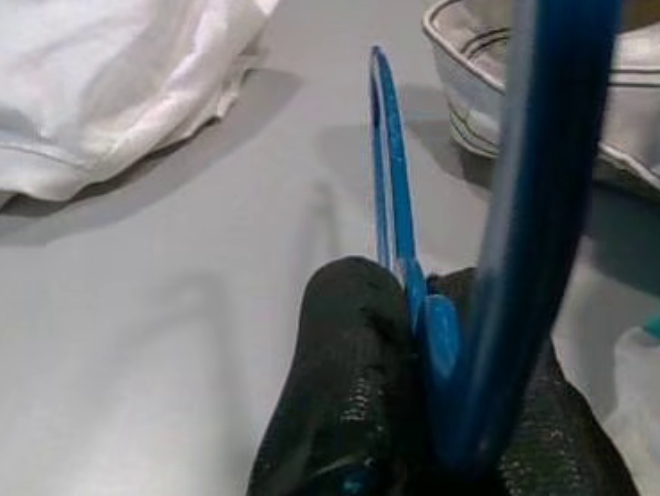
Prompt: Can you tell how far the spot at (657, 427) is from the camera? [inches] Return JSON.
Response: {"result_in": 6.4}

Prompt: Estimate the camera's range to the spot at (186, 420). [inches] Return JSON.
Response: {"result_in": 7.8}

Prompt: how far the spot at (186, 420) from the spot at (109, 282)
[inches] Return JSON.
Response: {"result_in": 2.7}

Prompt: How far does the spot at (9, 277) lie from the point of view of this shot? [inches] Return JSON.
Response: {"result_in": 9.6}

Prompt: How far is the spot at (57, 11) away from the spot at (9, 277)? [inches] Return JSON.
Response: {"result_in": 5.1}

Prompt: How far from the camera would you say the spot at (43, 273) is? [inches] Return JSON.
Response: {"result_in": 9.7}

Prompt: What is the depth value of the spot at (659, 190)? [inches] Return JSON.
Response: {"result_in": 10.5}

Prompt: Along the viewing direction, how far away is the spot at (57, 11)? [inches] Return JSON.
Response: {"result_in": 12.2}

